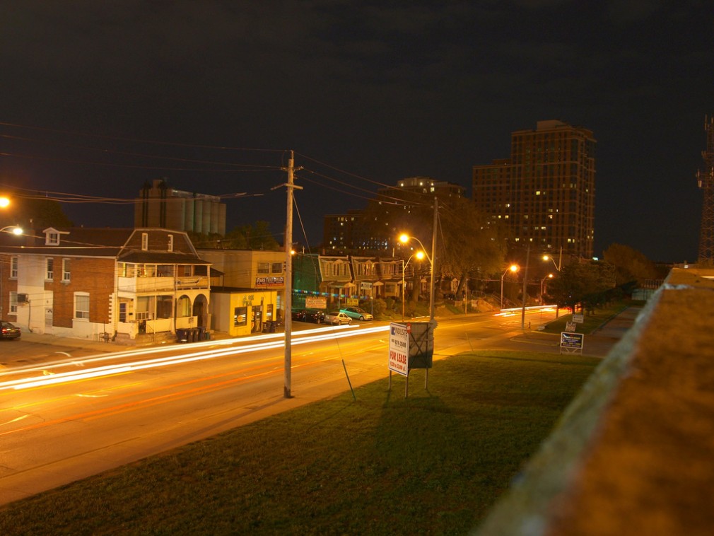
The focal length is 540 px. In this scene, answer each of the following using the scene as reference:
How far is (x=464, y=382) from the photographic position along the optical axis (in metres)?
23.1

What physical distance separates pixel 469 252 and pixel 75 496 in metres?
64.0

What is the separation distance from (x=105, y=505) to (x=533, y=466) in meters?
11.5

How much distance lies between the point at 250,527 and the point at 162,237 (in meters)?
36.6

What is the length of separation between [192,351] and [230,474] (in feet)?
76.9

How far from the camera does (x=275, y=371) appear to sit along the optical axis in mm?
28219

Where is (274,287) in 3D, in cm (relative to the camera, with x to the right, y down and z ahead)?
(-800, 189, 5288)

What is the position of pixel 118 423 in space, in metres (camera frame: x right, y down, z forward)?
(-7.78, 5.08, 17.75)

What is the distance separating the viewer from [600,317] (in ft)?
209

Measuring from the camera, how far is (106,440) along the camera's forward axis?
15.8m

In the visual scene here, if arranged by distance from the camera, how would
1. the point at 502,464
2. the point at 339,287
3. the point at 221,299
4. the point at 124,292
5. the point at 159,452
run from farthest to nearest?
1. the point at 339,287
2. the point at 221,299
3. the point at 124,292
4. the point at 159,452
5. the point at 502,464

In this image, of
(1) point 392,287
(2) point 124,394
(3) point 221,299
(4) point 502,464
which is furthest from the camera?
(1) point 392,287

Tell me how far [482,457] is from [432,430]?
277 cm

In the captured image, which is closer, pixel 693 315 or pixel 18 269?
pixel 693 315

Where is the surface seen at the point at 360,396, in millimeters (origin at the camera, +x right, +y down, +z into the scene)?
(153, 5054, 21453)

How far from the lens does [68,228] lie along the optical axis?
43.8m

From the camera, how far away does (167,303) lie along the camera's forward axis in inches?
1580

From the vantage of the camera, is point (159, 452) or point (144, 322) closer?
point (159, 452)

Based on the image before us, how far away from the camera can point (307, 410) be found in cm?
1906

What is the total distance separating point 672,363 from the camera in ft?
3.90

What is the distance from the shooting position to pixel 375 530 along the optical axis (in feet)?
29.8

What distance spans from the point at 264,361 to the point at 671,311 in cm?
3083

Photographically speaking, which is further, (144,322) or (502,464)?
(144,322)
